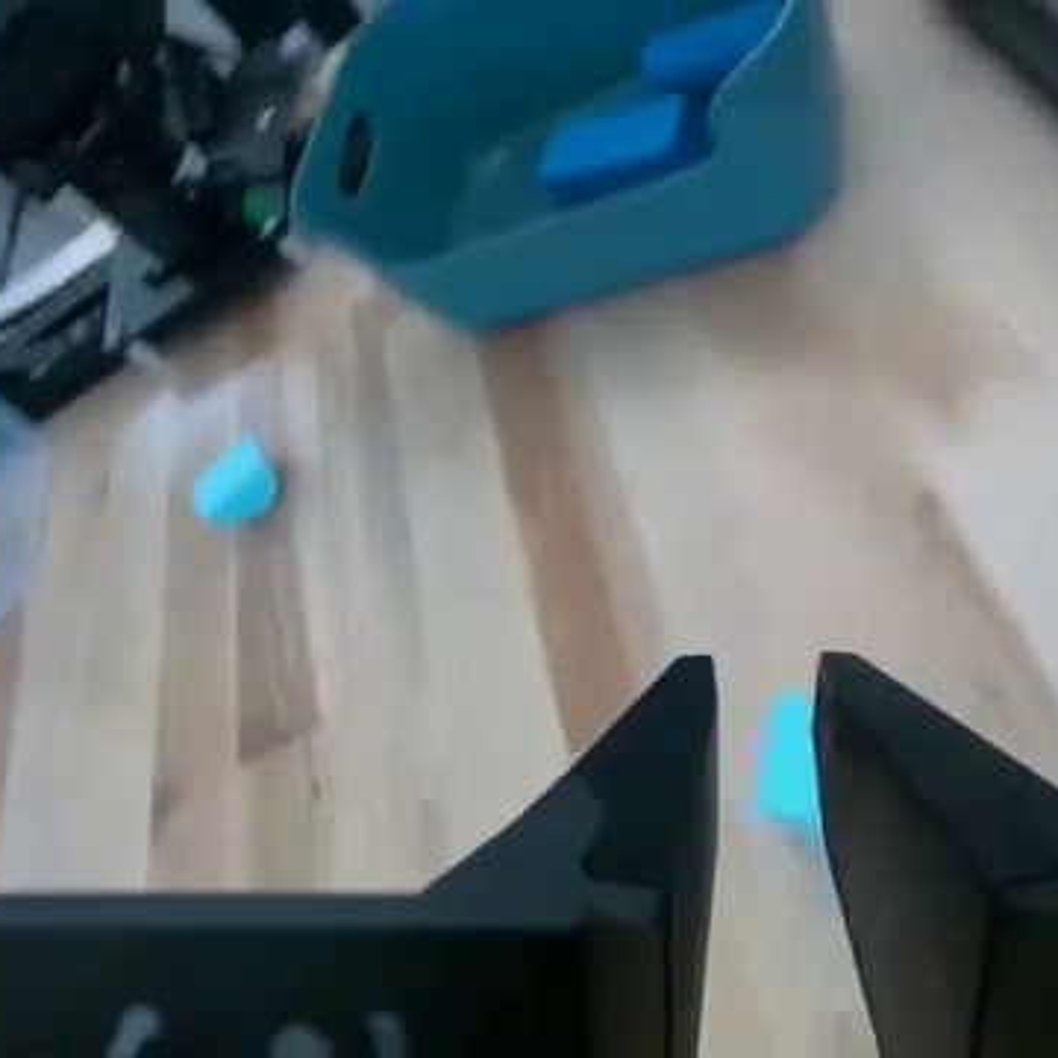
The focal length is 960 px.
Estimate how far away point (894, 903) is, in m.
0.076
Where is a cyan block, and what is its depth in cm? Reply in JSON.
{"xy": [236, 486], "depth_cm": 39.6}
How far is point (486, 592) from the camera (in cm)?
33.1
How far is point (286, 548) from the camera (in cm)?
39.2
